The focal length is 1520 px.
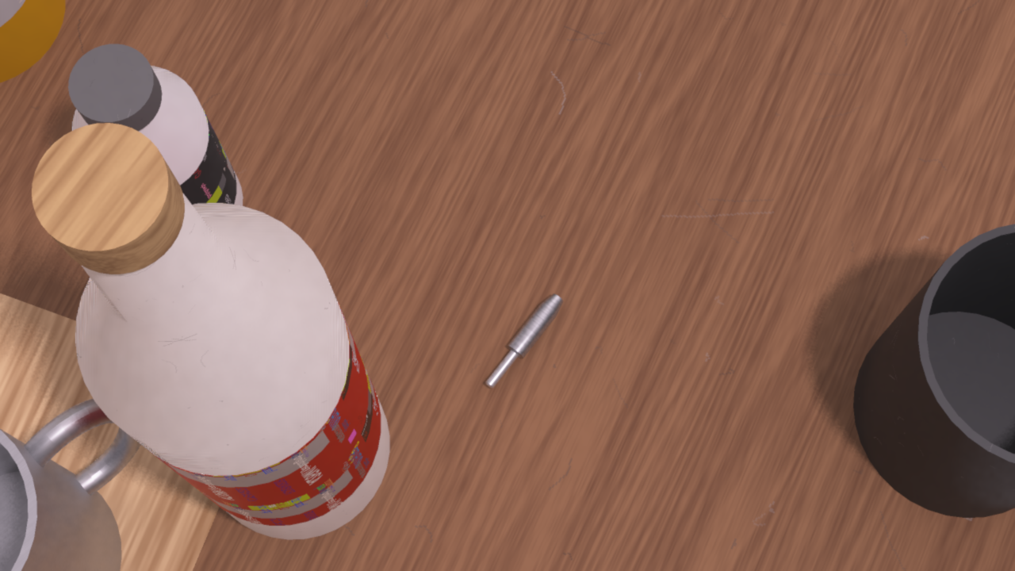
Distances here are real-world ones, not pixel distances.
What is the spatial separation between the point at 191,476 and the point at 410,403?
15.9 cm

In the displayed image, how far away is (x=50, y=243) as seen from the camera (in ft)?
2.130

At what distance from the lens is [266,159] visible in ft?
2.162

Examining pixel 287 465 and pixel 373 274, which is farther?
pixel 373 274

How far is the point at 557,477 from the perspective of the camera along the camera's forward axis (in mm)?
617

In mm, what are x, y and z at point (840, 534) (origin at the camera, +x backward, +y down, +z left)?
(-610, 99, -133)

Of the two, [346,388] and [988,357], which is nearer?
[346,388]

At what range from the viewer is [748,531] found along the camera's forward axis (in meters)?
0.610

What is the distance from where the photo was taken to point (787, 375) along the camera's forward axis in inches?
24.75

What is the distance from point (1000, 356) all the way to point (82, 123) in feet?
1.228

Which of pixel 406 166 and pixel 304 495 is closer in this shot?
pixel 304 495

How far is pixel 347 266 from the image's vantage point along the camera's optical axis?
64.5 centimetres

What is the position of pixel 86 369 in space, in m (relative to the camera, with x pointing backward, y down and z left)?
(-0.433, 0.024, 0.120)

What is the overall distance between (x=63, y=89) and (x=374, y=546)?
0.245 meters

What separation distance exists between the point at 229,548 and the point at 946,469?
27.9 cm

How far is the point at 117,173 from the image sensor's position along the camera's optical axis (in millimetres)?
335

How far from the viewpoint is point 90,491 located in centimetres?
58.8
